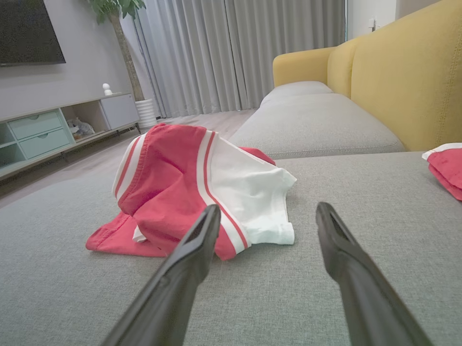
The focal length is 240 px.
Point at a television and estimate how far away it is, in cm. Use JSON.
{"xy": [6, 37], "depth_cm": 176.7}
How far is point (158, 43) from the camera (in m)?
3.447
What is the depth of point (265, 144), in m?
0.706
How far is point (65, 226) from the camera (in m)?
0.346
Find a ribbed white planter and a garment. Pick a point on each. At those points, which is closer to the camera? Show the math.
Ribbed white planter: pixel (146, 108), depth ≈ 313.6 cm
Garment: pixel (184, 172), depth ≈ 27.0 cm
Compare the depths: 27.0 < 313.6
Closer to the camera: garment
